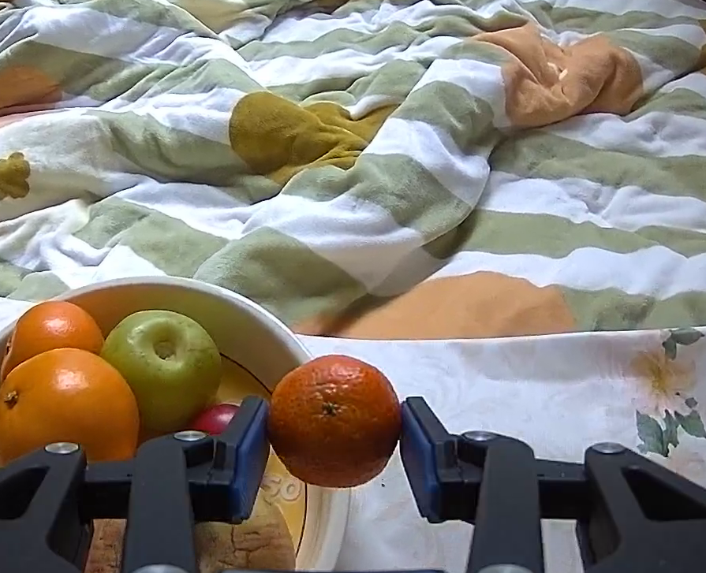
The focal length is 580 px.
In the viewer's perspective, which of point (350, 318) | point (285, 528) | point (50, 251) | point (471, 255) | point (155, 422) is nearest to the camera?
point (285, 528)

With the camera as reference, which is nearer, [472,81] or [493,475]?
[493,475]

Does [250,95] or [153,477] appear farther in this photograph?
[250,95]

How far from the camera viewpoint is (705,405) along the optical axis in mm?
232

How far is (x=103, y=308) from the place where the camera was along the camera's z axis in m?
0.26

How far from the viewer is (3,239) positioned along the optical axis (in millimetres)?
597

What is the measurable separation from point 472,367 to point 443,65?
0.47 metres

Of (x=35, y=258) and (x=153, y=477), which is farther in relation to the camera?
(x=35, y=258)

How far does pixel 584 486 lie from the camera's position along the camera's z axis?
86 mm

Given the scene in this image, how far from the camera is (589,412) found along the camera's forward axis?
24.1 centimetres

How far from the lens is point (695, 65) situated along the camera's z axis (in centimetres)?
69.3

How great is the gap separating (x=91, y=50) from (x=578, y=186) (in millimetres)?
672

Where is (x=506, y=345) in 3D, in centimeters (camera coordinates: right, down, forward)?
(7.4, 2.9, 27.7)

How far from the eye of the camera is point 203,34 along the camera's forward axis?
75.9cm

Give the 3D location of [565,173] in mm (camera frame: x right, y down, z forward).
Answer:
(232, -122, 606)

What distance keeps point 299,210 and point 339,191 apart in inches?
1.57

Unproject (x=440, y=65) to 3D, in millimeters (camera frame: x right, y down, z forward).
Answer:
(102, -253, 640)

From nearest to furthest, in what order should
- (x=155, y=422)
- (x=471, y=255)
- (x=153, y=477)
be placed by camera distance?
(x=153, y=477) < (x=155, y=422) < (x=471, y=255)

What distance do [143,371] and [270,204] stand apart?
0.34 m

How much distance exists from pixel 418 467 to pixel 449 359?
0.564 ft

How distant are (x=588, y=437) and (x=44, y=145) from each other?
66.5 cm

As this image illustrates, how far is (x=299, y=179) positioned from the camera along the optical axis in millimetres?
548

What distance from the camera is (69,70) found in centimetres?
73.4
